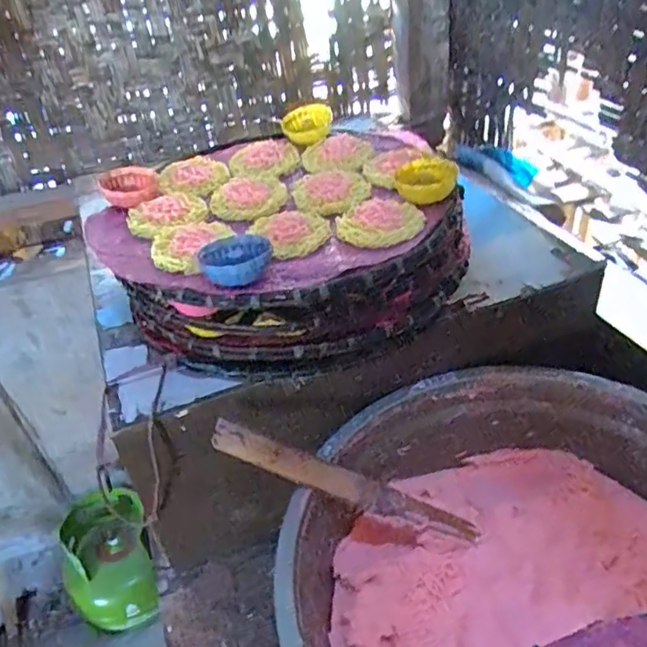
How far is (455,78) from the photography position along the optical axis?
116.2 cm

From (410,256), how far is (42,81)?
0.898 meters

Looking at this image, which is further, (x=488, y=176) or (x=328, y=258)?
(x=488, y=176)

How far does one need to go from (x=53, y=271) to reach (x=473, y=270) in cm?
86.0

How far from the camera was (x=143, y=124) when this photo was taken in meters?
1.167

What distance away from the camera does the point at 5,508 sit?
142.4 centimetres

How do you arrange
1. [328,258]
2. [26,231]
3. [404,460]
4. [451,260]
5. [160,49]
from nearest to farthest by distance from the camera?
1. [328,258]
2. [451,260]
3. [404,460]
4. [160,49]
5. [26,231]

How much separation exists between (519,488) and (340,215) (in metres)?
0.331

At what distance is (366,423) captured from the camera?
58.1 cm

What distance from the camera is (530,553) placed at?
0.534 metres

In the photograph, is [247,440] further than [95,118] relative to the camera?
No

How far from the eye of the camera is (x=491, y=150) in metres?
1.137

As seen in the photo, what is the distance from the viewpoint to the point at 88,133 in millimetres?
1152

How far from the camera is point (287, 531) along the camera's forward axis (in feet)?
1.583

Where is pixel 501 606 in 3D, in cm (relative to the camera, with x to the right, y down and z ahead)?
(15.2, 24.2, 50.2)

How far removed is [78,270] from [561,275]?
89.5 centimetres

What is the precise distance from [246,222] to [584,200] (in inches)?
26.95

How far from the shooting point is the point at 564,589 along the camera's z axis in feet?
1.678

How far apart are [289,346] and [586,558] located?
0.329 m

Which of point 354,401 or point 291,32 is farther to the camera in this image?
point 291,32

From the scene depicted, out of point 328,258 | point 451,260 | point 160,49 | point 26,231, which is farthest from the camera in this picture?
point 26,231

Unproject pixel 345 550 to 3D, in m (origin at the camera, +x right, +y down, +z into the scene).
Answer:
(0.022, 0.222, 0.572)

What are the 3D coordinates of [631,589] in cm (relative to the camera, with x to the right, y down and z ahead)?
(26.8, 23.0, 50.9)
